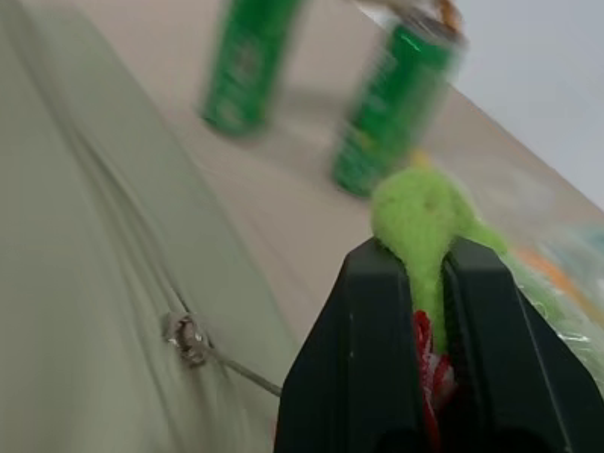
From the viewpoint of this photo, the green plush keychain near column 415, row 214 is 8.7 cm away.
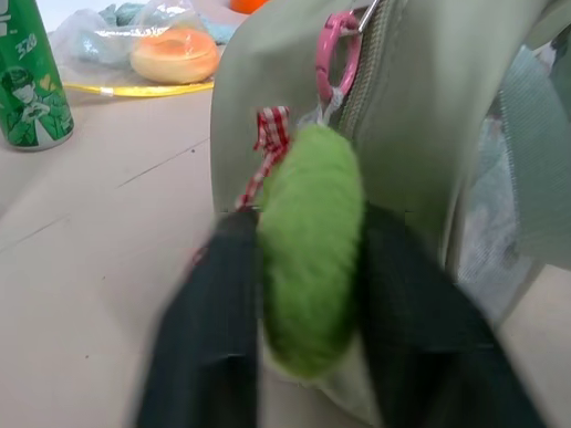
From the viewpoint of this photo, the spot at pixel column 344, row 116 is 10.7 cm away.
